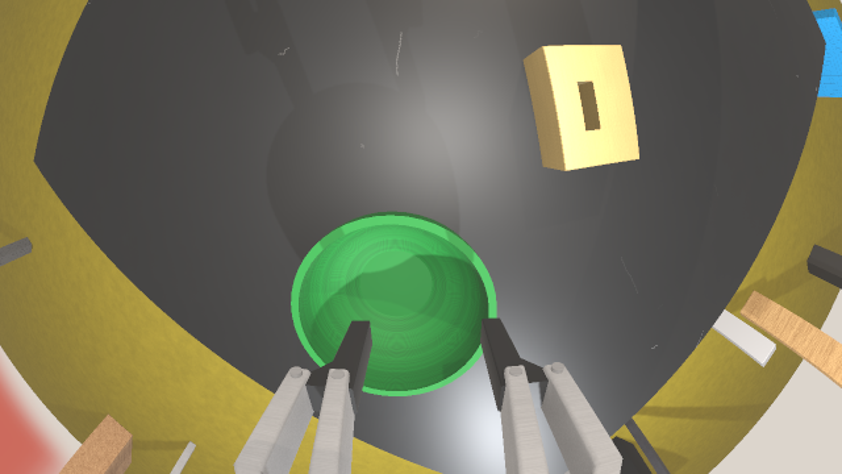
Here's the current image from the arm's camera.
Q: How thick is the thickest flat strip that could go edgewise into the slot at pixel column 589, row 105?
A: 1 cm
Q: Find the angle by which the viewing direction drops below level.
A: 74°
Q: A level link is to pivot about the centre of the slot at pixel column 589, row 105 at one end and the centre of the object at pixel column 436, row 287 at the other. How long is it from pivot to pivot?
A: 15 cm
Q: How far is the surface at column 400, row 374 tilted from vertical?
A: 12°
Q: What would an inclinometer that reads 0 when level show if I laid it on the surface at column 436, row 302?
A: 32°
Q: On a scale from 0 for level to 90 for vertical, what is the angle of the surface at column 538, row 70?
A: 90°
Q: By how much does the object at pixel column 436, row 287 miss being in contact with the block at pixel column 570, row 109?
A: 6 cm
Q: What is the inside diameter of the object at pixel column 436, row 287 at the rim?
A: 10 cm
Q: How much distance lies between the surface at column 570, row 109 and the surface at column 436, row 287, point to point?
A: 13 cm
